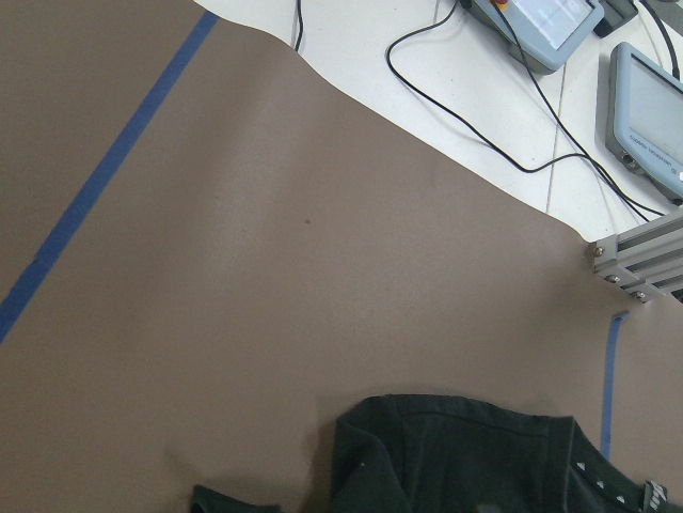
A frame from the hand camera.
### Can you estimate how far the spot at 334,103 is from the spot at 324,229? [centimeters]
10.6 centimeters.

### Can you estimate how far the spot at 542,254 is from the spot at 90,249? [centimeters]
33.7 centimeters.

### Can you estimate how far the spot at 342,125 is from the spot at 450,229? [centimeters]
11.4 centimeters.

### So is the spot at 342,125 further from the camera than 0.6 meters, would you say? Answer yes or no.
No.

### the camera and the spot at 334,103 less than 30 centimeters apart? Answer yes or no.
No.

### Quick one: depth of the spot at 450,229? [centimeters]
38.2 centimeters.

